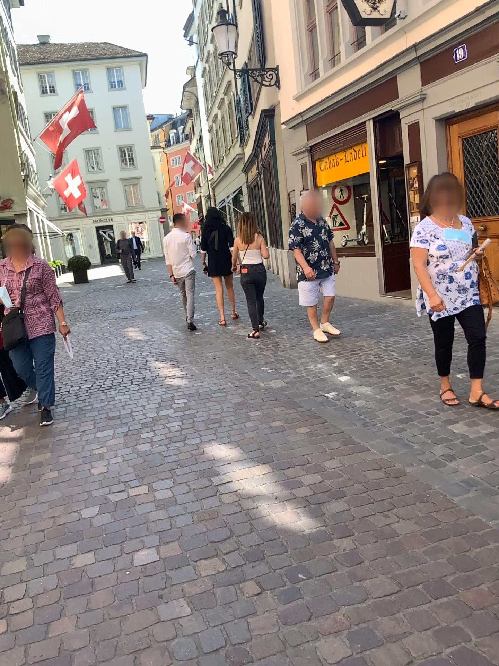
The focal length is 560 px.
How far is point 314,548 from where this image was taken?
2316mm

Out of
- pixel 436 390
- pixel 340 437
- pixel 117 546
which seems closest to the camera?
pixel 117 546

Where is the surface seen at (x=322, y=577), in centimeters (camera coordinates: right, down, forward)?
(27, 94, 212)

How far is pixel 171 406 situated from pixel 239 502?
184 cm

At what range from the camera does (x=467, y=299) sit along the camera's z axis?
368 centimetres

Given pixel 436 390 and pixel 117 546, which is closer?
pixel 117 546

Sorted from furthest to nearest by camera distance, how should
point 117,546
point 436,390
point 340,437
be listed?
point 436,390 > point 340,437 > point 117,546

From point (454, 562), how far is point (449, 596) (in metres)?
0.21

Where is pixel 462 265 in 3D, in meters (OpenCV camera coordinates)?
(1.39, -0.43, 3.64)

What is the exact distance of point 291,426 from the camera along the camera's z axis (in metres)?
3.81

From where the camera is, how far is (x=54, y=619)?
80.4 inches

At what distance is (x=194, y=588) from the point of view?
2.13 meters

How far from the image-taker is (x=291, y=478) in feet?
9.82

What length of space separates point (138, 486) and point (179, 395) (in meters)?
1.76

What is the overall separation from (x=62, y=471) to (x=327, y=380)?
2.37 m

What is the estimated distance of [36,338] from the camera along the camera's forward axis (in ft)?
14.3

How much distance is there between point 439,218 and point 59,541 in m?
2.95

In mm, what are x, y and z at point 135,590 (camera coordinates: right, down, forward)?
(-446, 1002, 2152)

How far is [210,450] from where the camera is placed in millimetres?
3486

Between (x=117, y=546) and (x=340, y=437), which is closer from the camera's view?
(x=117, y=546)

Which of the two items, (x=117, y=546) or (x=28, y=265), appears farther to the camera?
(x=28, y=265)

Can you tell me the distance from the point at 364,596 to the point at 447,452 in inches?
53.5

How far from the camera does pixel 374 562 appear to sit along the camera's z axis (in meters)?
2.19
